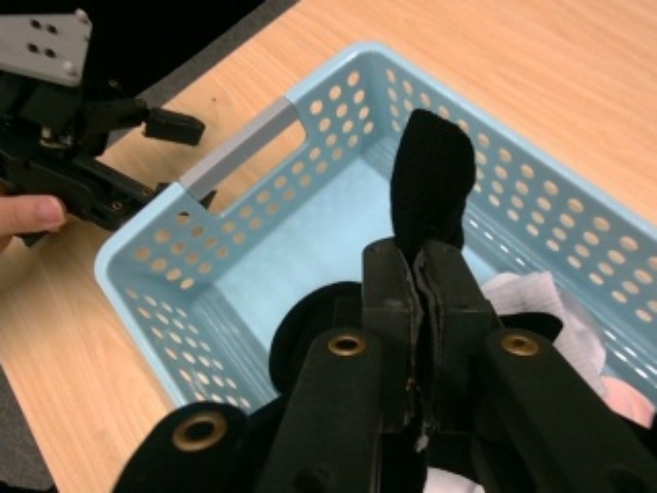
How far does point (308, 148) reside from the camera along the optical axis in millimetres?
294

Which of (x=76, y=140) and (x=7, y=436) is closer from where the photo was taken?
(x=76, y=140)

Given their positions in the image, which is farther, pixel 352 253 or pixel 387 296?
pixel 352 253

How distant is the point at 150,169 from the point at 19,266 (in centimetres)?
12.5

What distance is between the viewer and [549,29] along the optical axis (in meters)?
0.343

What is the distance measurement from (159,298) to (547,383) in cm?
25.7

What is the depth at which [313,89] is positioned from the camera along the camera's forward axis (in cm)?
26.6

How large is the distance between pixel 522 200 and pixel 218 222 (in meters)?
0.183

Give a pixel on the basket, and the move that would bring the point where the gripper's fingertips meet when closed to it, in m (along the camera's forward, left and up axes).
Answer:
(551, 237), offset (0.135, -0.109, 0.012)

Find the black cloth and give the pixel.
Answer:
(432, 185)

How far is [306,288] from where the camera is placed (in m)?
0.303

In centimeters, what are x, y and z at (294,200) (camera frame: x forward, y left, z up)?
(31.7, 2.3, 3.2)

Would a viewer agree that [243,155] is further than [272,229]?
No

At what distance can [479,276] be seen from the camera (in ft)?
0.911

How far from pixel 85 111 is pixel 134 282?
126mm

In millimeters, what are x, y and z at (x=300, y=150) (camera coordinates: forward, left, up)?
(291, 17, 62)

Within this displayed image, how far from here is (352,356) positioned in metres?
0.069

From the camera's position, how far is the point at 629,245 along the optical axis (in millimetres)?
198

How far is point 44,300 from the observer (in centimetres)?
35.4
